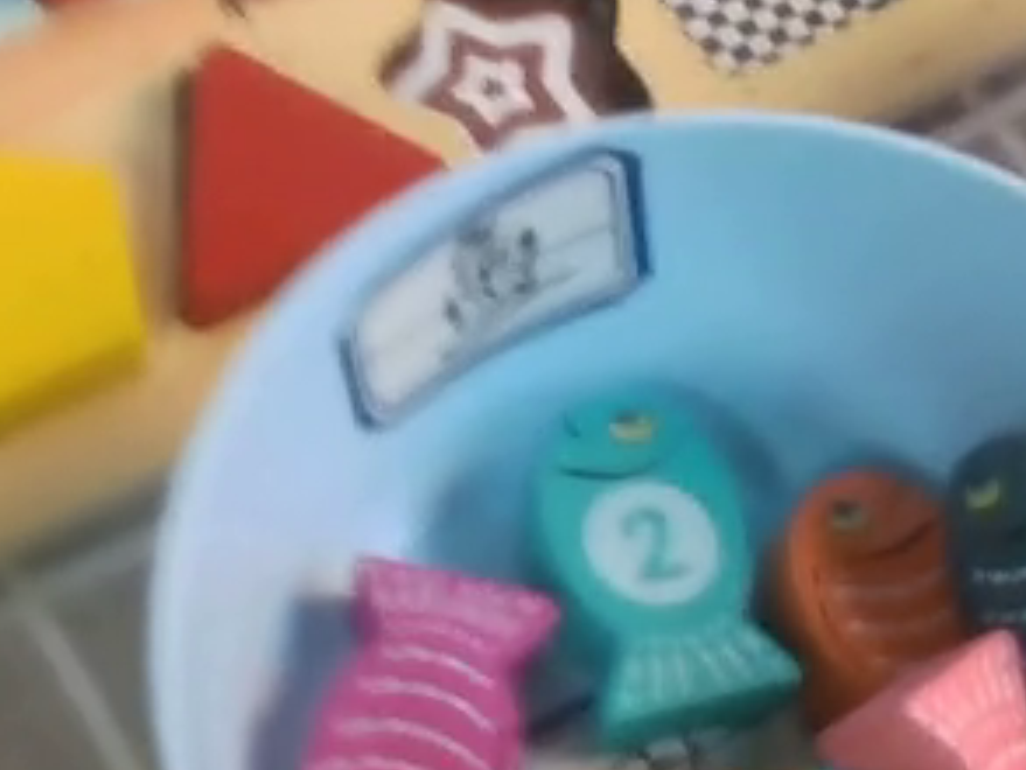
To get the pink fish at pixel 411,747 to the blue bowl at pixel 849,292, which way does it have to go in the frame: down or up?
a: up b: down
a

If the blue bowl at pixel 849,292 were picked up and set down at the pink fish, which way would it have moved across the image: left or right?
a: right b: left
b

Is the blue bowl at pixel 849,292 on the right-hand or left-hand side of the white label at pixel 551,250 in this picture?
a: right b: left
a

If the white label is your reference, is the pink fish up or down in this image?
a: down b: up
a

